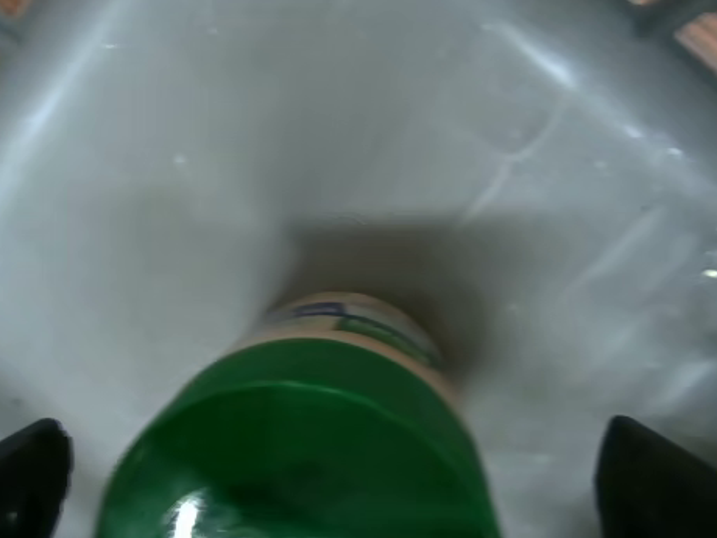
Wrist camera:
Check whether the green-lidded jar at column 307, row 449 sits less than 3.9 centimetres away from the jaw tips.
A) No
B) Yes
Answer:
B
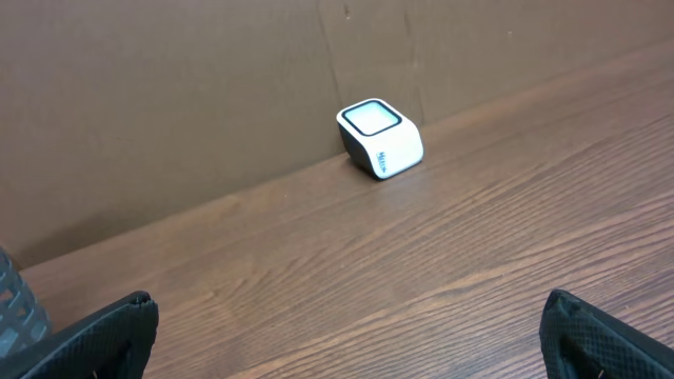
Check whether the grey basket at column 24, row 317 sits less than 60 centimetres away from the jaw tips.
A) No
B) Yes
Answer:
B
